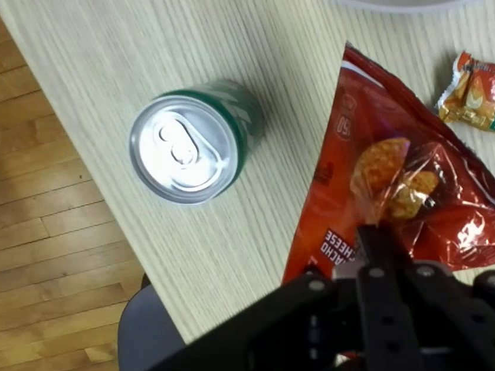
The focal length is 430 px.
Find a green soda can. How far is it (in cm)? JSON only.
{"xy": [196, 133], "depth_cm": 20.6}
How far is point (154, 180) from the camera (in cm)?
21.5
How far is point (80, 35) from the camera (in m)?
0.29
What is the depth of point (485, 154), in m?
0.31
